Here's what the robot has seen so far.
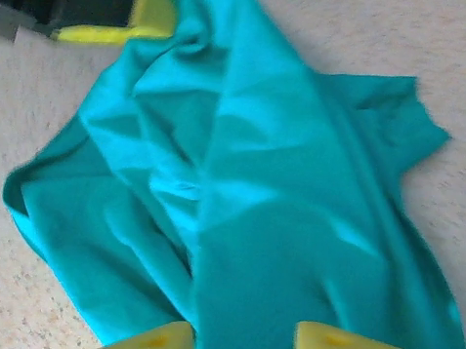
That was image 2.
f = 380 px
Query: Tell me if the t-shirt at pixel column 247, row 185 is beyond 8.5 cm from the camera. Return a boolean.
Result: true
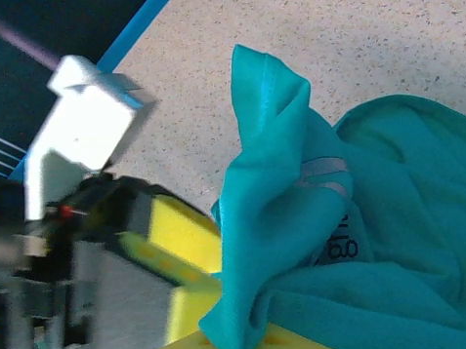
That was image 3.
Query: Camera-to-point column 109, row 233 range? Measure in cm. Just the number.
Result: 17.2
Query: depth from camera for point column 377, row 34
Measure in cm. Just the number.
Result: 36.4
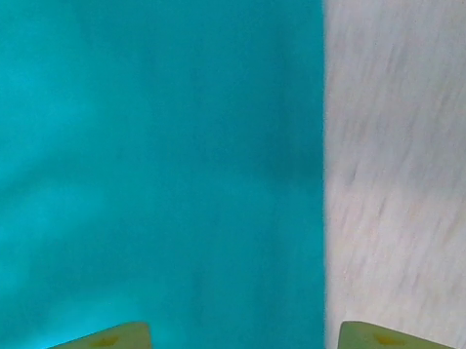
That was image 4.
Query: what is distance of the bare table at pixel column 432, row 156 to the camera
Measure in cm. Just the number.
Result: 20.7
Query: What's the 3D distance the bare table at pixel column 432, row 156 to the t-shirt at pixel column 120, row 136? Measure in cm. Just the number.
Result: 17.3
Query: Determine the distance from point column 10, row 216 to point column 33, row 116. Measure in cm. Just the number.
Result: 5.9
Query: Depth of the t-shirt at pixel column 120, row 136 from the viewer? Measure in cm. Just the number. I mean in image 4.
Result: 21.8
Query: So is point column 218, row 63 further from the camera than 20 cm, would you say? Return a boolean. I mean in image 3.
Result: true
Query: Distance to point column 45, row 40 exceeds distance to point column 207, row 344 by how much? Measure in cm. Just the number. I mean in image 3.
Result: 52.6
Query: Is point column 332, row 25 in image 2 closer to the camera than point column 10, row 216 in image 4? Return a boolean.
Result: false
